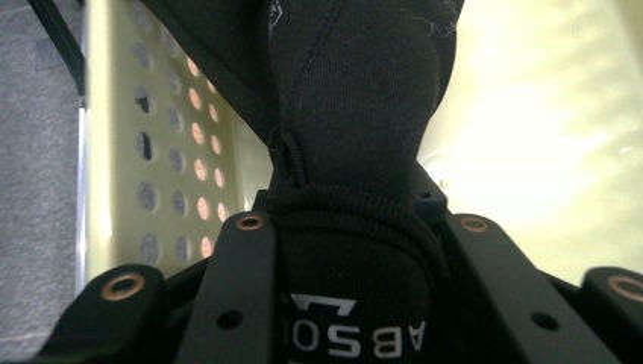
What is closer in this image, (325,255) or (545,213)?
(325,255)

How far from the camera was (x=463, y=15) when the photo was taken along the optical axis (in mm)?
156

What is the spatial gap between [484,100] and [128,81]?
138mm

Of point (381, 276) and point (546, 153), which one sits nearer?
point (381, 276)

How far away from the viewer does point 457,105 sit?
14.8cm

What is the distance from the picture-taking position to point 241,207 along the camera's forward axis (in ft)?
0.492

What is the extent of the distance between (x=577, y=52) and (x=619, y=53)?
0.056ft

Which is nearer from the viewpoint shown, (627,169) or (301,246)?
(301,246)

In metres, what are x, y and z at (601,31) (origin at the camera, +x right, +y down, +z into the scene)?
(0.127, -0.069, 0.148)

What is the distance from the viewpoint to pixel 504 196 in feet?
0.453

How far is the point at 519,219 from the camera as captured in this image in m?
0.136

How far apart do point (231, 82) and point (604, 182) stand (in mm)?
153

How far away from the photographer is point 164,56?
0.101m

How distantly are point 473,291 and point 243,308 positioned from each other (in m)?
0.042

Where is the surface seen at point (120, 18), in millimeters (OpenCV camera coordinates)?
(-52, -42, 84)

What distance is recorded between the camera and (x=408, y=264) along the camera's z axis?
0.219ft

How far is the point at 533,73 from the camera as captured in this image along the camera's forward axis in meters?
0.147

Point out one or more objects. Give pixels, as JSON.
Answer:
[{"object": "black glove", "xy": [357, 114]}]
